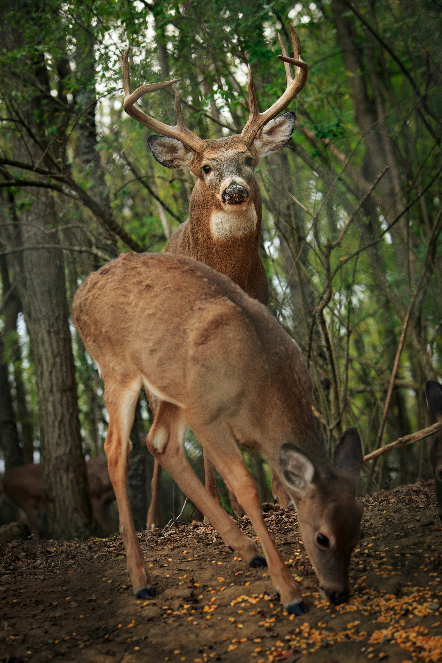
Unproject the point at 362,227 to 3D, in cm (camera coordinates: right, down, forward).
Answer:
(223, -164, 973)

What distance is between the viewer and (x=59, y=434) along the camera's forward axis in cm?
1041

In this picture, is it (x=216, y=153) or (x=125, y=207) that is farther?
(x=125, y=207)

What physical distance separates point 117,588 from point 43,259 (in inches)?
291

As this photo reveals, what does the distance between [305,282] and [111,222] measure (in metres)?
3.52

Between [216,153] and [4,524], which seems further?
[4,524]

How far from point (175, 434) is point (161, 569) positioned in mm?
1269

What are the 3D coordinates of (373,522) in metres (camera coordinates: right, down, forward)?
(1.46, 1.83, 5.90)

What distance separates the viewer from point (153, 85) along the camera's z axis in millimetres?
6801

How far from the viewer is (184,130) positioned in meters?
7.37

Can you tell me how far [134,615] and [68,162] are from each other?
7572 mm

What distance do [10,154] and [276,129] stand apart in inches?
283

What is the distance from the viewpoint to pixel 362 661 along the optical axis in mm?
3555

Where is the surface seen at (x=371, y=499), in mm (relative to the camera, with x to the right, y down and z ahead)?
(1687, 1882, 6871)

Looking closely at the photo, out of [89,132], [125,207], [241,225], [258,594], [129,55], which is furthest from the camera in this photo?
[125,207]

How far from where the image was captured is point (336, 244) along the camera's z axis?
6.86 meters

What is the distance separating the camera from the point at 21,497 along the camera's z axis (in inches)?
561

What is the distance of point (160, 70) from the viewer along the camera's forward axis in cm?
945

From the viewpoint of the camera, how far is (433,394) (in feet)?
19.3

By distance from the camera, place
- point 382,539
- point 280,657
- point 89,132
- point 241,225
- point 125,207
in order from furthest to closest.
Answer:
point 125,207, point 89,132, point 241,225, point 382,539, point 280,657

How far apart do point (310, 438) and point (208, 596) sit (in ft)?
4.64

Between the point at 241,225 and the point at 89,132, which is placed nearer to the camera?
the point at 241,225

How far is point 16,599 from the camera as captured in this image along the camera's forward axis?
16.9 ft
